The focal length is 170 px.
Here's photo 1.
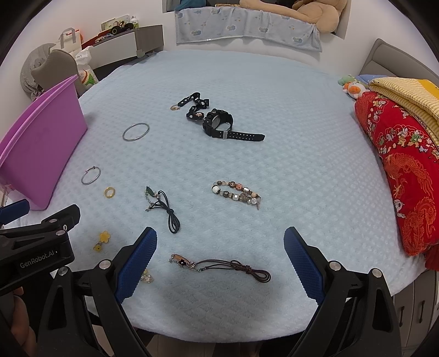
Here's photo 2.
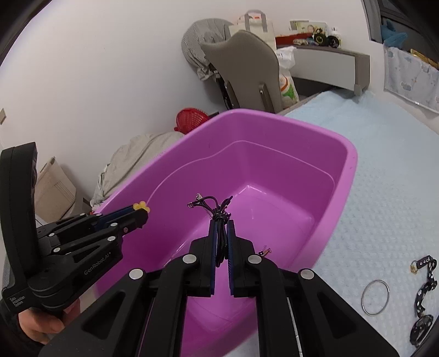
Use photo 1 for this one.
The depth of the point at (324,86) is 0.67 metres.
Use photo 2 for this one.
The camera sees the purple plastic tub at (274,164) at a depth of 0.31 metres.
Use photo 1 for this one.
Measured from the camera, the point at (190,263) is 0.21 metres away.
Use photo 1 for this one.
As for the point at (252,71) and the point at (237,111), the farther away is the point at (252,71).
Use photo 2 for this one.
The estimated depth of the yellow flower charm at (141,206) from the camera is 0.18 metres.
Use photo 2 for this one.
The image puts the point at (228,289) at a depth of 0.26 metres.
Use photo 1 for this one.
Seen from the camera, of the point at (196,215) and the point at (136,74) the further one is the point at (136,74).
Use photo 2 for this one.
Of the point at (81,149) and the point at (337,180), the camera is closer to the point at (337,180).
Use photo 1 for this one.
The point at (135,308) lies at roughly 0.17 metres from the camera.
